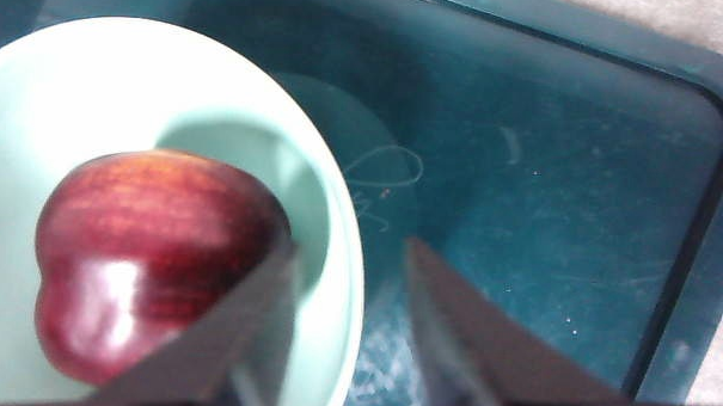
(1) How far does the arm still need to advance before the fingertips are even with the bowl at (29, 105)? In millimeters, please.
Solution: 27
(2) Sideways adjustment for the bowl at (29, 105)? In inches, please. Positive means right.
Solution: -3.3
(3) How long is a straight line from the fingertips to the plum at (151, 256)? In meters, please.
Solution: 0.044
